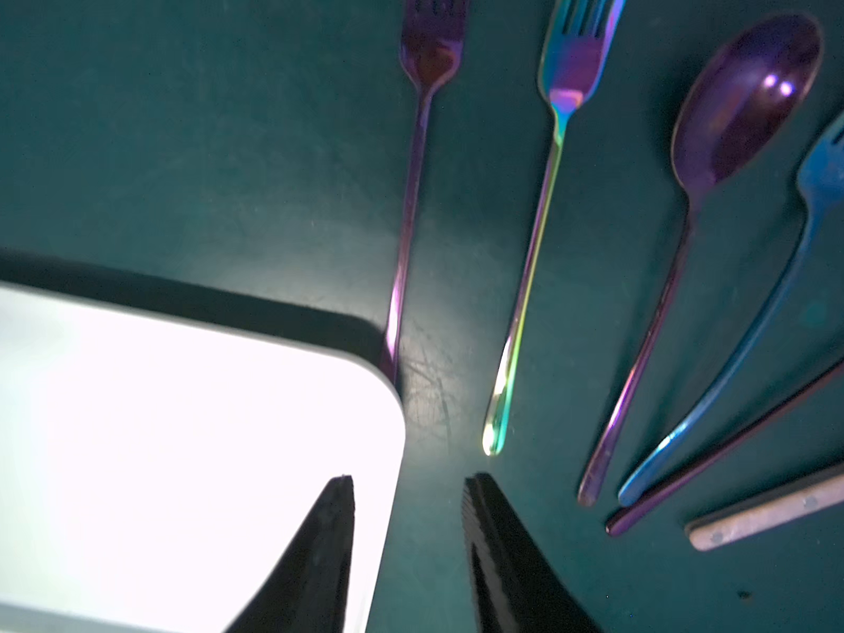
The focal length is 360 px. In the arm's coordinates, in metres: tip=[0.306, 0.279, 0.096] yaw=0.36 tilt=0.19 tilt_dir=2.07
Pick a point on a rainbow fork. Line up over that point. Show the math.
Rainbow fork: at (543, 220)
Spot straight below the gripper: (415, 372)
Gap right in the picture: about 0.053 m
Gap up in the picture: about 0.069 m
Picture right, in the arm's axes = (cos(yaw), sin(yaw)) = (cos(0.36), sin(0.36)) = (0.936, 0.352)
Picture up, in the arm's axes = (-sin(yaw), cos(yaw)) = (-0.352, 0.936)
Move = gap right * picture right + gap up * picture up = 0.053 * (0.936, 0.352) + 0.069 * (-0.352, 0.936) = (0.025, 0.083) m
New position = tip + move = (0.306, 0.279) + (0.025, 0.083) = (0.331, 0.362) m
Distance to move = sqrt(0.025^2 + 0.083^2) = 0.087 m
Lined up before moving (within 0.02 m)? 0.087 >= 0.02, so no
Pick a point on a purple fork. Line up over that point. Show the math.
Purple fork: at (411, 209)
Spot straight below the gripper: (415, 372)
Gap right in the picture: about -0.004 m
Gap up in the picture: about 0.073 m
Picture right, in the arm's axes = (cos(yaw), sin(yaw)) = (cos(0.36), sin(0.36)) = (0.936, 0.352)
Picture up, in the arm's axes = (-sin(yaw), cos(yaw)) = (-0.352, 0.936)
Move = gap right * picture right + gap up * picture up = -0.004 * (0.936, 0.352) + 0.073 * (-0.352, 0.936) = (-0.029, 0.067) m
New position = tip + move = (0.306, 0.279) + (-0.029, 0.067) = (0.277, 0.346) m
Distance to move = sqrt((-0.029)^2 + 0.067^2) = 0.073 m
Lined up before moving (within 0.02 m)? 0.073 >= 0.02, so no
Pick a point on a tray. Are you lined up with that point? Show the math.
Tray: at (115, 410)
Spot straight below the gripper: (415, 372)
Gap right in the picture: about -0.153 m
Gap up in the picture: about -0.021 m
Picture right, in the arm's axes = (cos(yaw), sin(yaw)) = (cos(0.36), sin(0.36)) = (0.936, 0.352)
Picture up, in the arm's axes = (-sin(yaw), cos(yaw)) = (-0.352, 0.936)
Move = gap right * picture right + gap up * picture up = -0.153 * (0.936, 0.352) + (-0.021) * (-0.352, 0.936) = (-0.136, -0.074) m
New position = tip + move = (0.306, 0.279) + (-0.136, -0.074) = (0.170, 0.205) m
Distance to move = sqrt((-0.136)^2 + (-0.074)^2) = 0.155 m
Lined up (within 0.02 m)? 0.155 >= 0.02, so no
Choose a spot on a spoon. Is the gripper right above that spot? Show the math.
Spoon: at (746, 98)
Spot straight below the gripper: (415, 372)
Gap right in the picture: about 0.111 m
Gap up in the picture: about 0.109 m
Picture right, in the arm's axes = (cos(yaw), sin(yaw)) = (cos(0.36), sin(0.36)) = (0.936, 0.352)
Picture up, in the arm's axes = (-sin(yaw), cos(yaw)) = (-0.352, 0.936)
Move = gap right * picture right + gap up * picture up = 0.111 * (0.936, 0.352) + 0.109 * (-0.352, 0.936) = (0.066, 0.141) m
New position = tip + move = (0.306, 0.279) + (0.066, 0.141) = (0.372, 0.420) m
Distance to move = sqrt(0.066^2 + 0.141^2) = 0.156 m
Lined up (within 0.02 m)? 0.156 >= 0.02, so no
